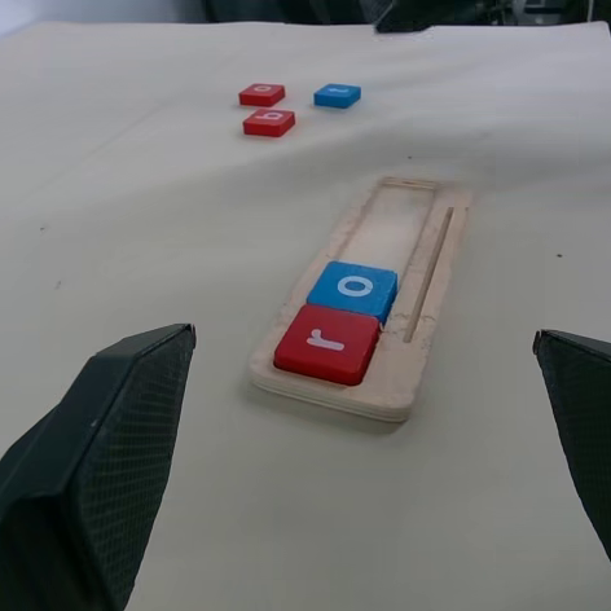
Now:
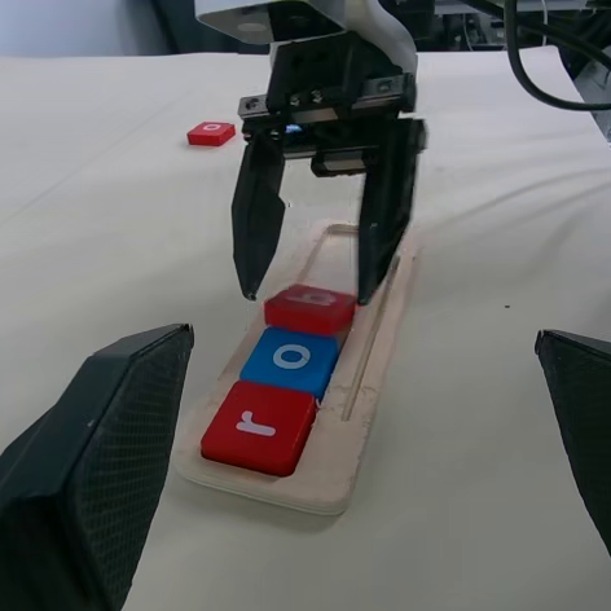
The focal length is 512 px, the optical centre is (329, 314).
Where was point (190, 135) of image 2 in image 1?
[242, 95]
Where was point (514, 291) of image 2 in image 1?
[564, 244]
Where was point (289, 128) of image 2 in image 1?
moved
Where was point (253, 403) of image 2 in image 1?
[320, 322]
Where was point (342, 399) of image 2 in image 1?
[403, 324]
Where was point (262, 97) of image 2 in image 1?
moved
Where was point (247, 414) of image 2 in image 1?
[316, 332]
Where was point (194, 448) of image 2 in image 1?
[267, 359]
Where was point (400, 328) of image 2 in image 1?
[455, 269]
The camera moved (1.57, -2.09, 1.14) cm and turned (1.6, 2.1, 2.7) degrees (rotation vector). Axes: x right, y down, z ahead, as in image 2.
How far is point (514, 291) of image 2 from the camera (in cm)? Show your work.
Same point in image 1: (564, 244)
Lens distortion: small
With the camera's turn undone = (564, 244) rotated by (-1.6, -2.1, -2.7) degrees = (538, 249)
Shift in y = 249 − 291 = -42 px
Pixels from centre = 249 − 314 = -65 px
Depth = (focal length × move down − pixels from centre × move ahead) ÷ shift = (512 × (-2.09) − (-65) × 1.14) ÷ (-42) = (-1070.08 − (-74.1)) ÷ (-42) = -995.98 ÷ (-42) = 23.7 cm
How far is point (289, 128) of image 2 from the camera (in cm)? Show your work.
Same point in image 1: it moved, so can't triangulate
Estimated depth ≈ 21.2 cm
